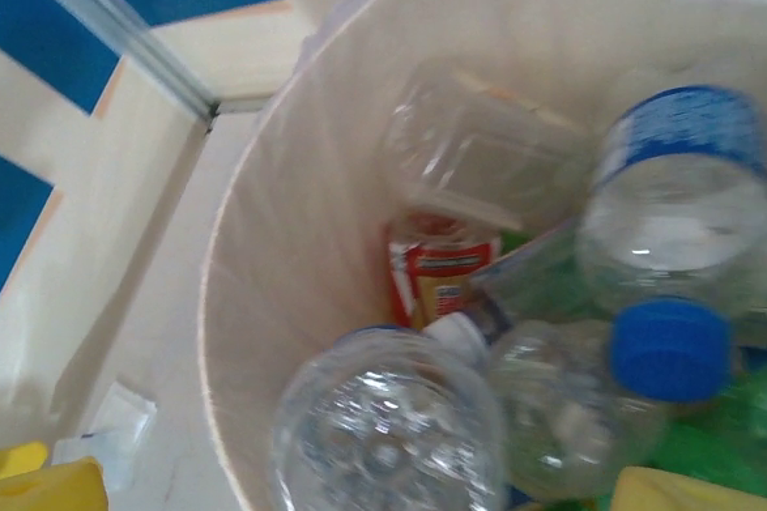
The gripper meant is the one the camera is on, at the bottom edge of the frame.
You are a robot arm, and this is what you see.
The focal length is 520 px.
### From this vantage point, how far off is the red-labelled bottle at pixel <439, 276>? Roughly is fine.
About 262 mm

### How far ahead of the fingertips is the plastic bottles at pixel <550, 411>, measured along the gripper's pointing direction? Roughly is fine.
About 72 mm

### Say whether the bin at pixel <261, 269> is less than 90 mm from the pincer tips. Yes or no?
No

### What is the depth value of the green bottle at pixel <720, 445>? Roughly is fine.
About 161 mm

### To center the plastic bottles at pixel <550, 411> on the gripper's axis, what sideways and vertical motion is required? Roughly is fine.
66 mm right / 38 mm down

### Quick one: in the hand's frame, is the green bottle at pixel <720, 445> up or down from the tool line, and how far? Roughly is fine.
39 mm down

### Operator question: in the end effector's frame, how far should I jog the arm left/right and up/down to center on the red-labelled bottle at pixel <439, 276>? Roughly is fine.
42 mm right / 32 mm down

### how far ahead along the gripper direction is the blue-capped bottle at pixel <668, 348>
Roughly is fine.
About 59 mm

